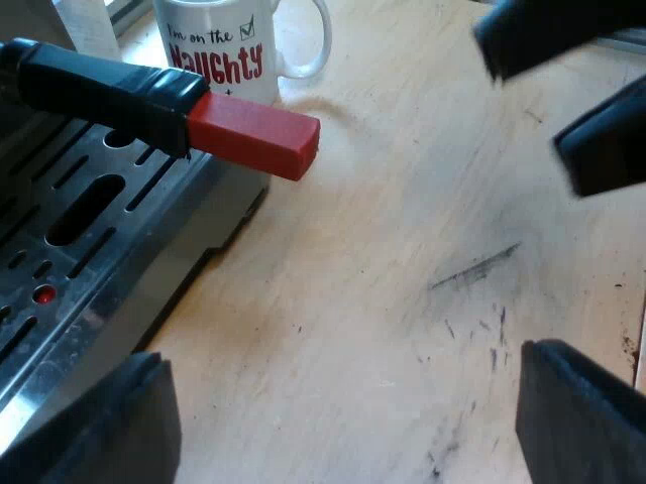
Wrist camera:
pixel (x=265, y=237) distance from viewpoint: 39.2 centimeters
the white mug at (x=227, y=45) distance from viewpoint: 41.9 centimeters
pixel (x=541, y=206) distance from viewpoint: 40.7 centimeters
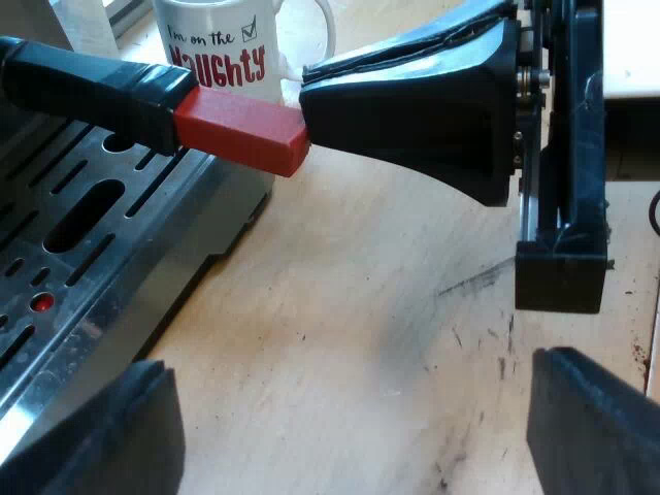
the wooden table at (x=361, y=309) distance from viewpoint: 35.9 centimeters
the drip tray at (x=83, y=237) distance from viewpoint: 32.0 centimeters
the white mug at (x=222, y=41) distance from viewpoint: 41.4 centimeters
